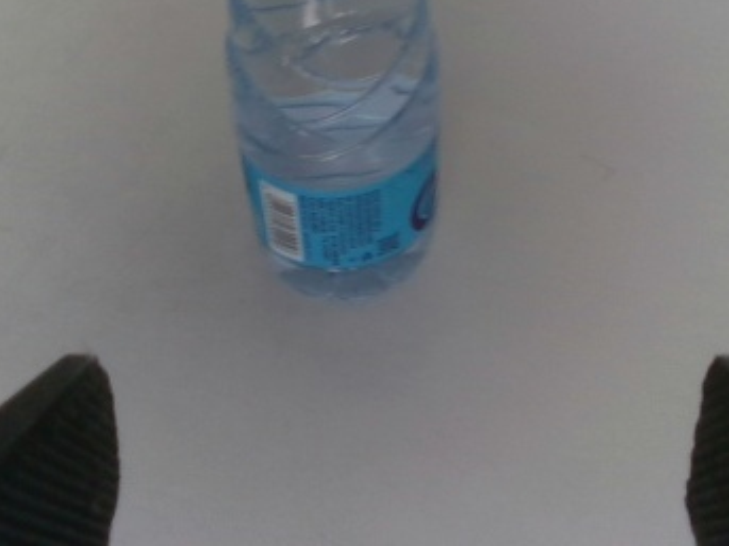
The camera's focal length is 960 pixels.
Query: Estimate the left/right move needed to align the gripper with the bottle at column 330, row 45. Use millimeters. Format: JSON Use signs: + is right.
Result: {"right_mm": -13}
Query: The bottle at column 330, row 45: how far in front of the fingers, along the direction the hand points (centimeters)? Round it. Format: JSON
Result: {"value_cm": 15}
